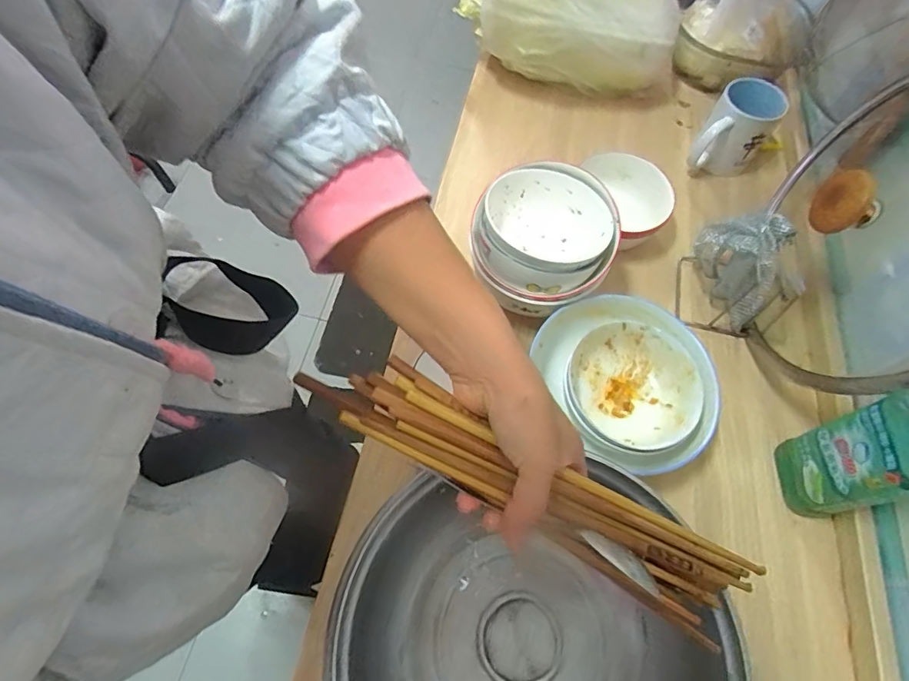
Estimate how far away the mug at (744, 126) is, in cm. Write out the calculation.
Edges: (766, 80), (710, 175)
Actual size: about 14.9 cm
Apparent size = sqrt((766 - 710)^2 + (175 - 80)^2) = 110 px
Focal length: about 490 px
Distance from the camera = focal length * actual size / apparent size = 490 * 14.9 / 110 = 66.4 cm
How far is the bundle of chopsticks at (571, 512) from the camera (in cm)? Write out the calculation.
Edges: (299, 385), (717, 645)
Actual size: about 29.0 cm
Apparent size = sqrt((717 - 299)^2 + (645 - 385)^2) = 492 px
Distance from the camera = focal length * actual size / apparent size = 490 * 29.0 / 492 = 28.9 cm
